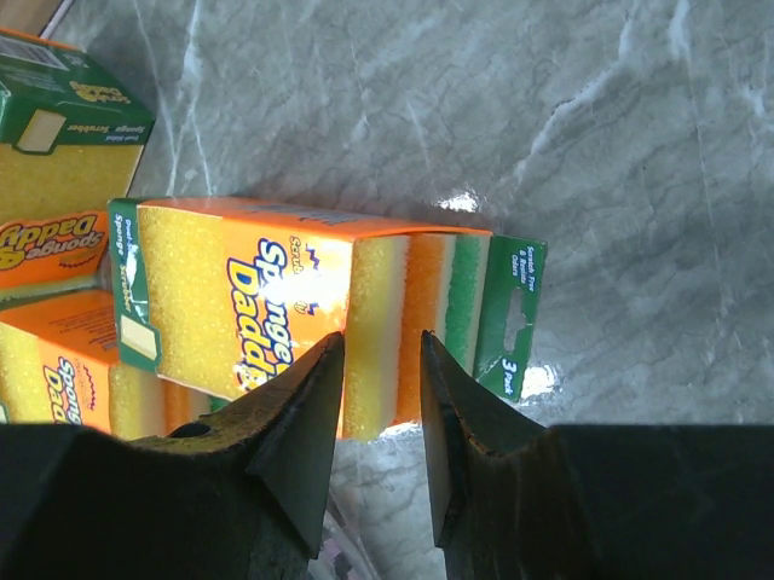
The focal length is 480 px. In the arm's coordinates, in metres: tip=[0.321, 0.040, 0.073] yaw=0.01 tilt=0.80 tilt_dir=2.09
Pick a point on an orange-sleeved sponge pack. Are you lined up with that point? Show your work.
Orange-sleeved sponge pack: at (230, 284)
Spot straight below the gripper: (388, 341)
Error right in the image ~ -0.056 m
Error up in the image ~ 0.017 m
Image right, in the arm's axes = (cos(yaw), sin(yaw)) = (cos(0.01), sin(0.01)) = (1.000, 0.010)
Image up, in the arm's axes = (-sin(yaw), cos(yaw)) = (-0.010, 1.000)
Move = error right * image right + error up * image up = -0.056 * (1.000, 0.010) + 0.017 * (-0.010, 1.000) = (-0.056, 0.016) m
New position = tip + move = (0.321, 0.040) + (-0.056, 0.016) = (0.265, 0.056) m
Length of the move = sqrt((-0.056)**2 + 0.016**2) = 0.058 m
Lined up (within 0.02 m)? 0.058 >= 0.02, so no
